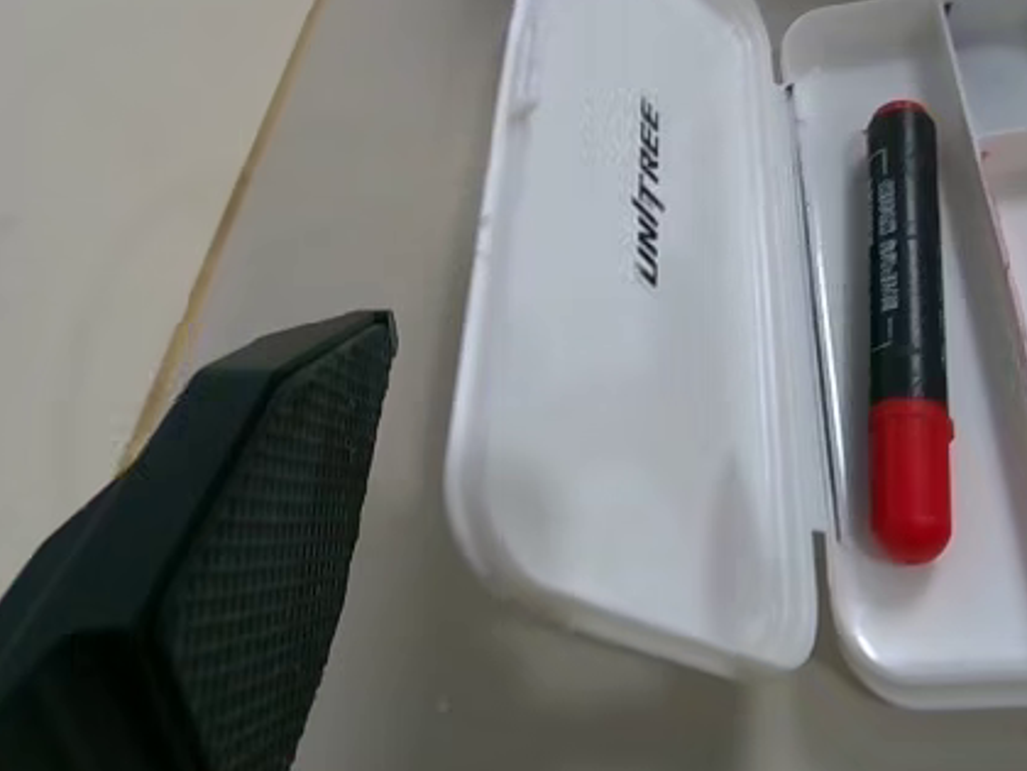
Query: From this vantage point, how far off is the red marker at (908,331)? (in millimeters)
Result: 214 millimeters, roughly.
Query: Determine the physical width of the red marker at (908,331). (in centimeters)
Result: About 1.6 centimeters, judging by the image.
